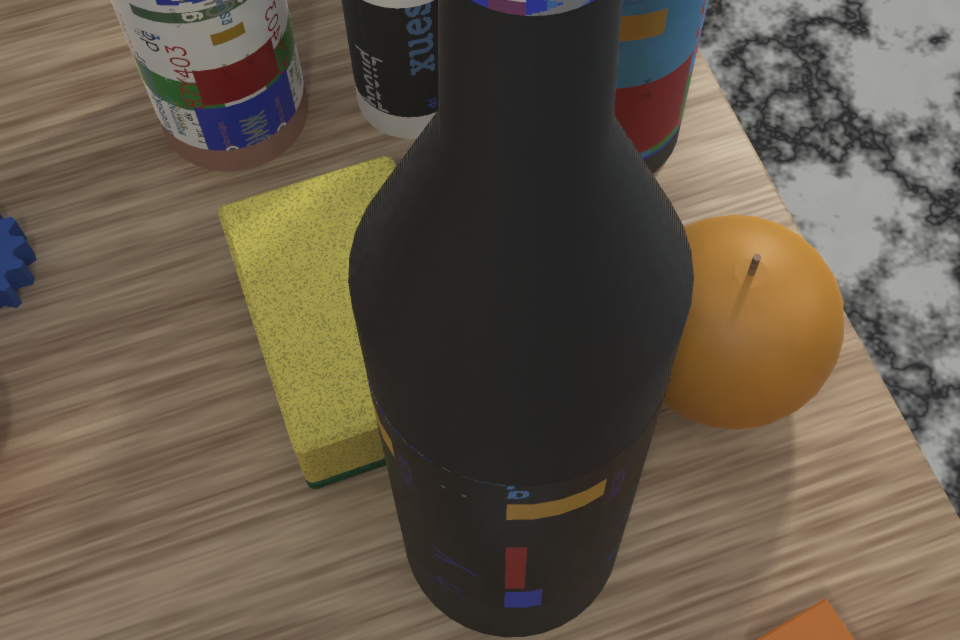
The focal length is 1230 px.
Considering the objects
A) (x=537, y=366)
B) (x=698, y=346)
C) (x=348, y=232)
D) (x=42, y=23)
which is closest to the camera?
(x=537, y=366)

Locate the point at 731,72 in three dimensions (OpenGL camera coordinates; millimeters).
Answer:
(283, 278, -1385)

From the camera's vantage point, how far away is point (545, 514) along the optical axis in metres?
0.306

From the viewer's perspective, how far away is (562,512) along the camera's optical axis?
1.007ft

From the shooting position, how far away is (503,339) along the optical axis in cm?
24.0

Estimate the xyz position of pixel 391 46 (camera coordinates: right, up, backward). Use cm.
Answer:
(-3.3, 10.3, -46.3)

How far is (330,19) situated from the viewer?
545 mm

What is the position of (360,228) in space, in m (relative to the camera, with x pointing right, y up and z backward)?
(-0.026, 0.020, -0.271)

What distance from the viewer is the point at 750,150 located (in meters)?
0.510

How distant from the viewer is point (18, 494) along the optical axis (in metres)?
0.445

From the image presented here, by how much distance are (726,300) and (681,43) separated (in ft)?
0.321

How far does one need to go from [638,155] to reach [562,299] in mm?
35

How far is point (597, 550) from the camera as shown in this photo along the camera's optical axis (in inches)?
14.13

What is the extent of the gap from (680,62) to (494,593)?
203 mm

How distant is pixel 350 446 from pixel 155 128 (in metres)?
0.183

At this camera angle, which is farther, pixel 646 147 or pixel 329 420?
pixel 646 147

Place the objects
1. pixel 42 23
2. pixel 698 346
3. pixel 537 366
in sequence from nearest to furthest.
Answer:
pixel 537 366, pixel 698 346, pixel 42 23

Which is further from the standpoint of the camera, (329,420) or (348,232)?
(348,232)

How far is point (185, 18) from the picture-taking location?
426mm

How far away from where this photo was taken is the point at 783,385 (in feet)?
1.329

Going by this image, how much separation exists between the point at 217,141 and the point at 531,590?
9.00 inches

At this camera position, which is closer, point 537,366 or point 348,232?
point 537,366

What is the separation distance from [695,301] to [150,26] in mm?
212
